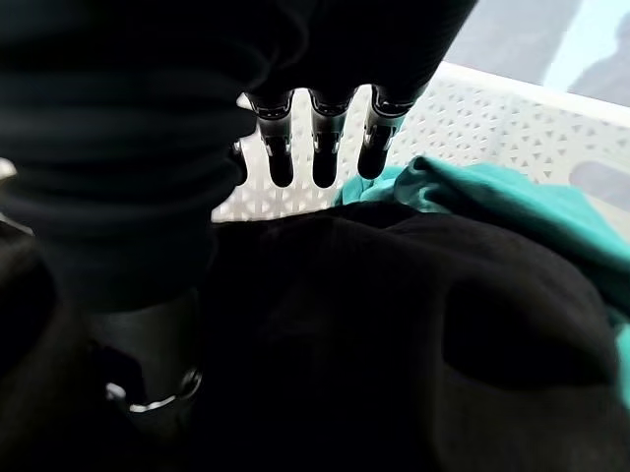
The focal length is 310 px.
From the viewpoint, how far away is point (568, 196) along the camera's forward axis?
18.1cm

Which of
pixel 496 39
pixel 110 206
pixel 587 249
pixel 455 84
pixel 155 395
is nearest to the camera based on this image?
pixel 110 206

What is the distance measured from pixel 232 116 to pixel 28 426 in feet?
0.319

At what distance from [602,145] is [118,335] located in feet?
1.108

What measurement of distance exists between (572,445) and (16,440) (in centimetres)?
14.7

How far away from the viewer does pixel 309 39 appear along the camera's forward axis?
2.78 inches

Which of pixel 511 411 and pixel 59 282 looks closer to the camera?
pixel 59 282

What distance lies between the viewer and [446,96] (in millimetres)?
244

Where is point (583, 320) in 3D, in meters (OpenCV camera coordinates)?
(0.086, 0.021, 0.094)

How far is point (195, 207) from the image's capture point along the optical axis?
0.207 ft

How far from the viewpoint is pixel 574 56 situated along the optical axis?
1.125ft

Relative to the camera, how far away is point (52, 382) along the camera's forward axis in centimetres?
8.7

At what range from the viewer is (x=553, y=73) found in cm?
35.6

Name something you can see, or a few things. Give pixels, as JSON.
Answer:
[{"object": "black garment", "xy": [393, 324]}, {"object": "teal garment", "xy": [491, 198]}]

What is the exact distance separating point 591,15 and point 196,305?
494 mm

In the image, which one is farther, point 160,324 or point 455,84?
point 455,84

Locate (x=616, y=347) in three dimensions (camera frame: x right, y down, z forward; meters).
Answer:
(0.099, 0.031, 0.096)

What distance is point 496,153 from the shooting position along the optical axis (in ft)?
0.964
